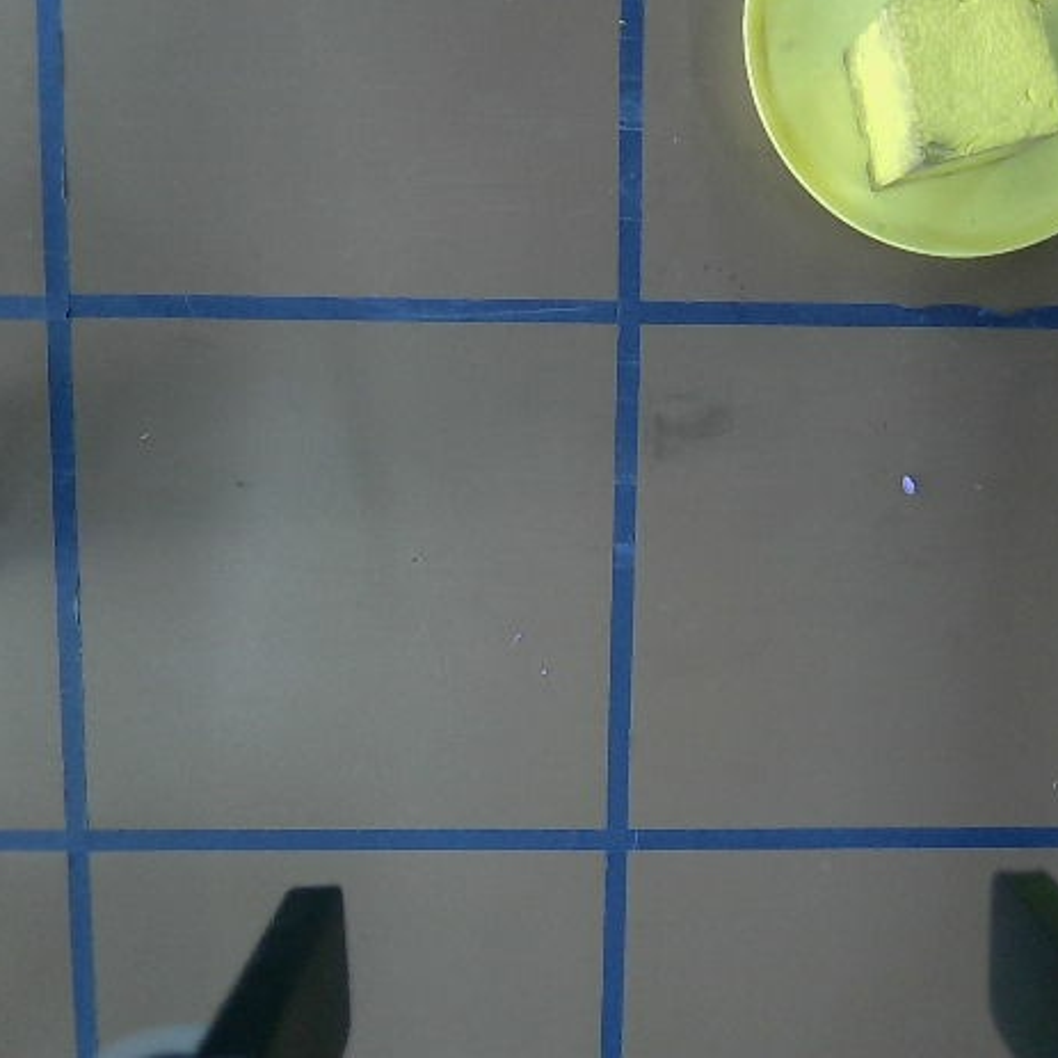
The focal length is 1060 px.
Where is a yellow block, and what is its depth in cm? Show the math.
Location: (958, 69)
Endpoints: (852, 102), (1053, 55)
Size in pixels = sqrt((1053 - 852)^2 + (102 - 55)^2) = 206 px
Real size ≈ 7.9 cm
Distance = focal length * real size / size in pixels = 1060 * 7.9 / 206 = 40.7 cm
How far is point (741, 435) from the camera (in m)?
0.470
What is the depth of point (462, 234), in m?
0.455
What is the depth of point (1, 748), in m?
0.476
